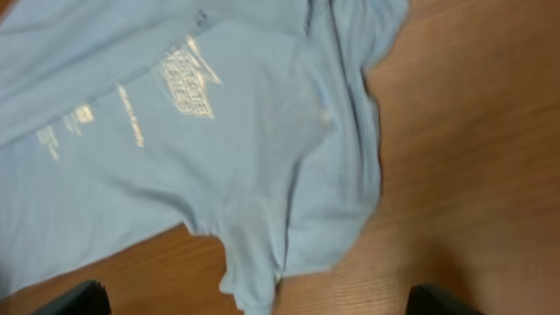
<question>Say whether the blue cloth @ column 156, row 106 is less than 200 millimetres from the pincer tips.
A: Yes
B: No</question>
<answer>B</answer>
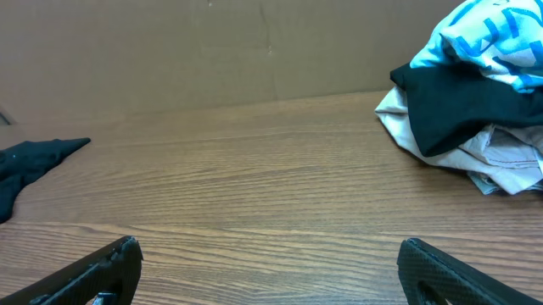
<question>Say whether the blue cloth @ column 487, row 35 is less than 420 millimetres from the pincer tips.
A: No
B: Yes</question>
<answer>B</answer>
